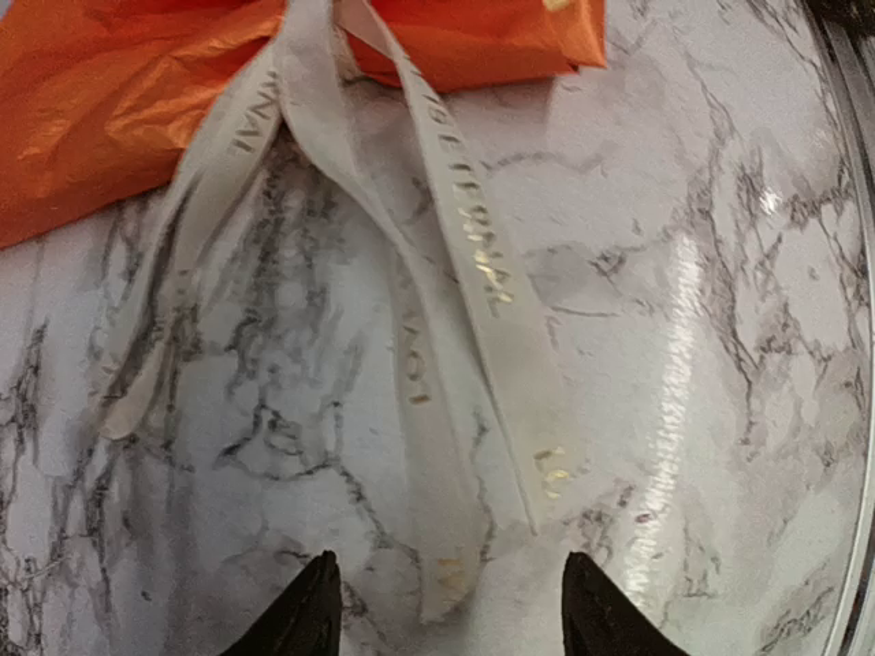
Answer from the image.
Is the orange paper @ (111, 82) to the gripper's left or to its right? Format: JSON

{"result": "left"}

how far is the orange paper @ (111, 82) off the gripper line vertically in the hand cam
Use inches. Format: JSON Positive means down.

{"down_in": -5.3}

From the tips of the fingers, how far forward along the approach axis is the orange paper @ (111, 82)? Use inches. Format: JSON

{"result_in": 5.5}

